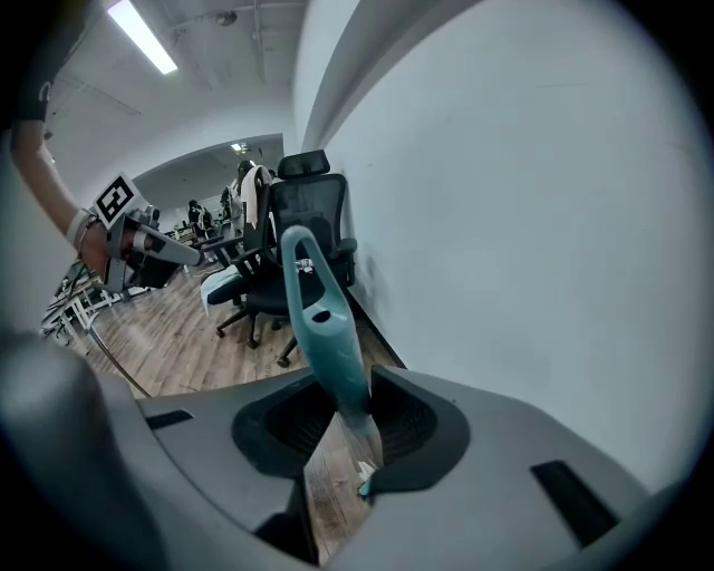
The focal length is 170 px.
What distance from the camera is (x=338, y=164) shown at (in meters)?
1.026

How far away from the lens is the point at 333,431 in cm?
58.5

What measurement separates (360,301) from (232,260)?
34.10 inches

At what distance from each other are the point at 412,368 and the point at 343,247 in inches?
25.78

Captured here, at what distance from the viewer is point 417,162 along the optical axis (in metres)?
0.414

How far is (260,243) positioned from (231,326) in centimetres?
80.4

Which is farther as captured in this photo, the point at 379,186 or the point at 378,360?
the point at 378,360

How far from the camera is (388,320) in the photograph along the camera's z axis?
2.846 ft

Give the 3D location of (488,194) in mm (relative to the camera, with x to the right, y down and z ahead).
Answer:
(270, -182, 266)

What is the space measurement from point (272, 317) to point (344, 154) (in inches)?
52.72

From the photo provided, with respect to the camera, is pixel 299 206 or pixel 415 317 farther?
pixel 299 206

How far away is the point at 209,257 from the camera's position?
10.578ft

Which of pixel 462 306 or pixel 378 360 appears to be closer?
pixel 462 306

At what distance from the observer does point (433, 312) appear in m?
0.526

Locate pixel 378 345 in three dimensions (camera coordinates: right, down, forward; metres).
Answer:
(0.150, 0.389, 1.025)

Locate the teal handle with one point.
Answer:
(325, 334)

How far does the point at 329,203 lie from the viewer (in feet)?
3.248

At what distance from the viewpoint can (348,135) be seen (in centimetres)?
77.1
